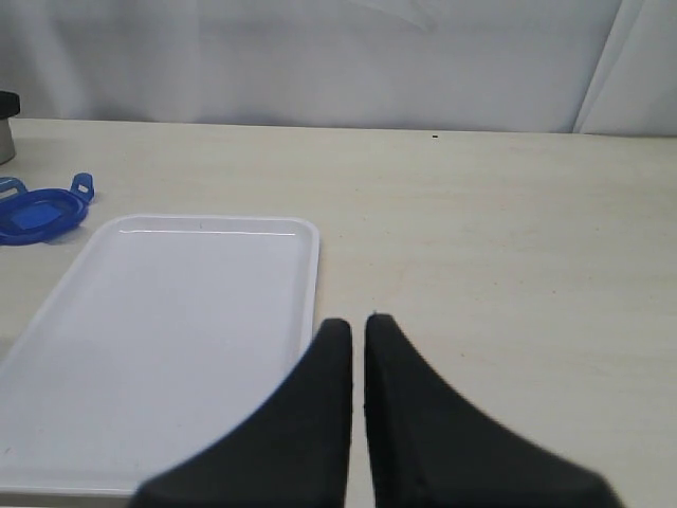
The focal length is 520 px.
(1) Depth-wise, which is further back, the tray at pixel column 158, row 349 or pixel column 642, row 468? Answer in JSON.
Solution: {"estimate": "tray at pixel column 158, row 349"}
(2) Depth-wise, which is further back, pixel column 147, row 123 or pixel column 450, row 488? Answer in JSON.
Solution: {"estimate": "pixel column 147, row 123"}
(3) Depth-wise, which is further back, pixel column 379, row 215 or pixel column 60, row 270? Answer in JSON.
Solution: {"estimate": "pixel column 379, row 215"}
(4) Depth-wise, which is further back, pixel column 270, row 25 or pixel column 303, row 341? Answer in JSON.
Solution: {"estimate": "pixel column 270, row 25"}
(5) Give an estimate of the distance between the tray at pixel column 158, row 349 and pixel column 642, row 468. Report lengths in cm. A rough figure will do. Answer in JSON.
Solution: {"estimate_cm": 32}
